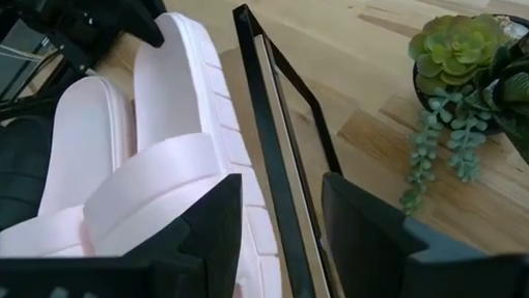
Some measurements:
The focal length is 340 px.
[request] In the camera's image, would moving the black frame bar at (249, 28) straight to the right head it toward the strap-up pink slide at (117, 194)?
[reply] No.
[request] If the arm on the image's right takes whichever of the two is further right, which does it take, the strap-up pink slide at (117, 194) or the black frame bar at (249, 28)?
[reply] The black frame bar.
